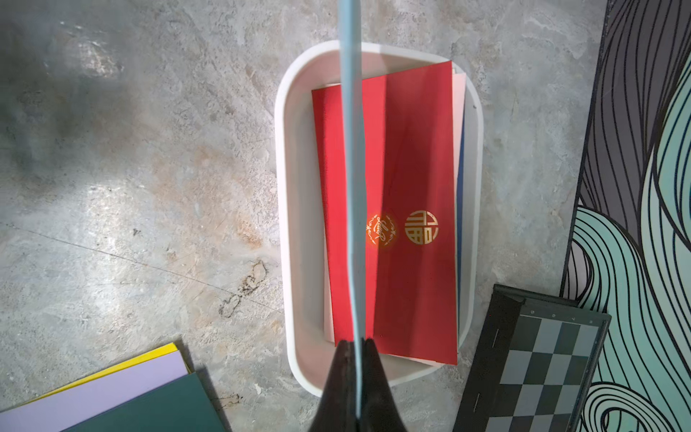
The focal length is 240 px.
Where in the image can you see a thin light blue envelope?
(351, 150)

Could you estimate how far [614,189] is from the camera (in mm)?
323

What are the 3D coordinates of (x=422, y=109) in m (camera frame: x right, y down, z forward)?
(0.049, -0.068, 0.170)

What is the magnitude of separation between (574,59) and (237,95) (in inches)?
15.67

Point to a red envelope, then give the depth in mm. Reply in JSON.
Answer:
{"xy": [415, 150], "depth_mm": 175}

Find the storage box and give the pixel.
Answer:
(283,187)

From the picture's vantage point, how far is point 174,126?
187mm

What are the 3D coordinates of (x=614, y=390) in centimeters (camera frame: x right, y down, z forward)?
(36.4, 23.1, 33.6)

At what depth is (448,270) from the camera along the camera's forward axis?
18.1 centimetres

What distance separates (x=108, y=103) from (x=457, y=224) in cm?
27.5

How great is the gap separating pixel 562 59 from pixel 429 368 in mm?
369

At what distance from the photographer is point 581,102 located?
0.320m

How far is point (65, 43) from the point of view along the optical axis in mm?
161

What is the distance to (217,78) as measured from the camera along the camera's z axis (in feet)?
0.625

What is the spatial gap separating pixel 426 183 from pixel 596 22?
353mm

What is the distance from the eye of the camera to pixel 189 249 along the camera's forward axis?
0.669 ft

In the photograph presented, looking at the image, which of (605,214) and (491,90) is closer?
(491,90)

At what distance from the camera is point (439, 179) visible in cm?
17.4

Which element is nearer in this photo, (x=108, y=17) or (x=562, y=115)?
(x=108, y=17)

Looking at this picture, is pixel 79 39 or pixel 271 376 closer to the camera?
pixel 79 39
